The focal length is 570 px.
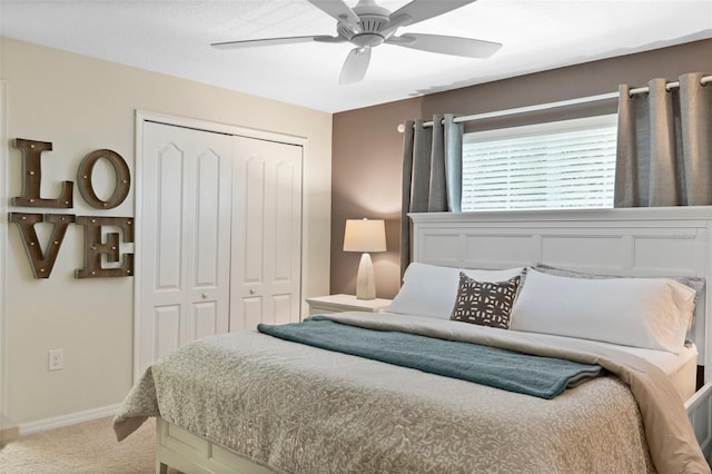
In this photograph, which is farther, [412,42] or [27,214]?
[27,214]

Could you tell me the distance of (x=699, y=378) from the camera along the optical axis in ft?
9.99

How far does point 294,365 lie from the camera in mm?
2311

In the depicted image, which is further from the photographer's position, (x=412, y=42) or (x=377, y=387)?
(x=412, y=42)

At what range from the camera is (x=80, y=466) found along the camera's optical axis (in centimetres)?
293

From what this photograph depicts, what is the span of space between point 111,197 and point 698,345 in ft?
11.8

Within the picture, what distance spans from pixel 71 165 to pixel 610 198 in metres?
3.40

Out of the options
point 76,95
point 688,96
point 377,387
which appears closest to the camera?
point 377,387

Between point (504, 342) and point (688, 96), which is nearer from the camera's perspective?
point (504, 342)

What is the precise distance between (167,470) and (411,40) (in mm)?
2399

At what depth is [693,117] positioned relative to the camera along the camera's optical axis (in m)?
3.05

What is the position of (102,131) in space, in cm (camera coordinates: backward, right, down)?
(-373, -167, -69)

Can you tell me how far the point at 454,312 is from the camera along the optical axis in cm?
337

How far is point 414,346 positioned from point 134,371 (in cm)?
227

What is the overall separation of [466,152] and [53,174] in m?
2.82

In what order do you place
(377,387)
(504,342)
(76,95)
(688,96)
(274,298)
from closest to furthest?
(377,387), (504,342), (688,96), (76,95), (274,298)

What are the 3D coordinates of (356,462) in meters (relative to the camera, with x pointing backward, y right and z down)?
(-1.87, 0.00, 0.74)

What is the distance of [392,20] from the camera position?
2287 millimetres

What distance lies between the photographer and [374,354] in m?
2.40

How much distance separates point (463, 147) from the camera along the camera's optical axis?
4.28m

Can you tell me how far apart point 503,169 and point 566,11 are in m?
1.43

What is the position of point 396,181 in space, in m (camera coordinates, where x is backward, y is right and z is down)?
(-4.70, 0.34, -0.46)

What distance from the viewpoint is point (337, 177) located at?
515 cm
